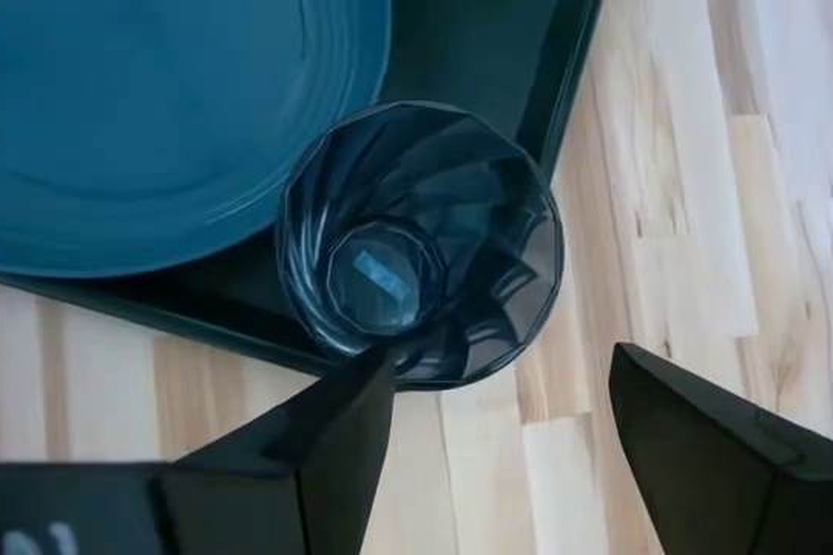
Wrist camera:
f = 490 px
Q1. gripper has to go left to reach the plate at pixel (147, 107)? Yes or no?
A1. yes

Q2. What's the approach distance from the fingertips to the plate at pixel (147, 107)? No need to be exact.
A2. 15 cm

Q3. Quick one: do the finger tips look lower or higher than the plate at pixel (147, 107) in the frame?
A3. lower

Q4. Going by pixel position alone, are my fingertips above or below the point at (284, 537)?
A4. above

